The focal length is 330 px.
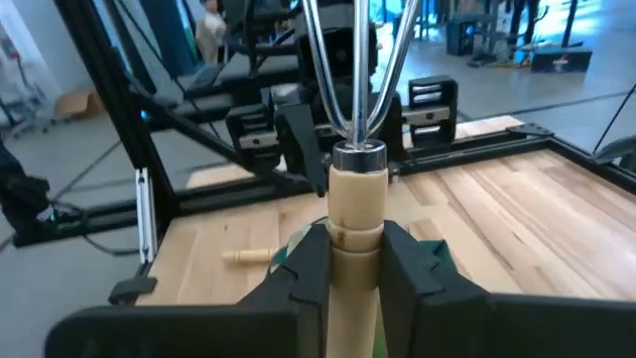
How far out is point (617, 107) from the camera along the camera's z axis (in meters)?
2.518

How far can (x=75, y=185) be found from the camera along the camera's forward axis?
2.616 meters

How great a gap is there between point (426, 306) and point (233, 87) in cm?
101.9

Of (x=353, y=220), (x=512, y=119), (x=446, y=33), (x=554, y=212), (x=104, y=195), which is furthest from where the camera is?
(x=446, y=33)

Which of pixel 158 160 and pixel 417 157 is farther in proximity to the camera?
pixel 417 157

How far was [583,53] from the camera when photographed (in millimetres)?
3285

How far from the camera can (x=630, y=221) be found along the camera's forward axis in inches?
16.84

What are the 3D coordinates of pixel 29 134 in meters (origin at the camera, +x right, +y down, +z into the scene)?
(-3.629, -0.558, 4.079)

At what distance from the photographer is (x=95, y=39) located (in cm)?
43.7

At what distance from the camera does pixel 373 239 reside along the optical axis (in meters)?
0.094

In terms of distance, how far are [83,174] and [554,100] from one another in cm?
408.7

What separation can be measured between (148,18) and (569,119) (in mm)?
4424

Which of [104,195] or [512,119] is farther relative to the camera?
[104,195]

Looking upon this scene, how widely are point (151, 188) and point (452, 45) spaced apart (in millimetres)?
4998

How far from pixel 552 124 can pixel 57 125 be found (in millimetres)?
5499

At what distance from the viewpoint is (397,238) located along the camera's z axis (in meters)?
0.091

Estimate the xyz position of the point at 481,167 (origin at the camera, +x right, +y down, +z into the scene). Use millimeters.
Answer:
(294, -20, 589)

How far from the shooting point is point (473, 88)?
336.0cm

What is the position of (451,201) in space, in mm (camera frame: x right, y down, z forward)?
(211, 35, 518)

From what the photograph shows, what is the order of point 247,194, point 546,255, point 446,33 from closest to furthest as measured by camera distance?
point 546,255 → point 247,194 → point 446,33

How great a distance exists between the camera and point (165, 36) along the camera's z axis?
13.078ft

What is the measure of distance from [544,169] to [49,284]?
2.182 m

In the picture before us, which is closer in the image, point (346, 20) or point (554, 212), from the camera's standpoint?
point (346, 20)
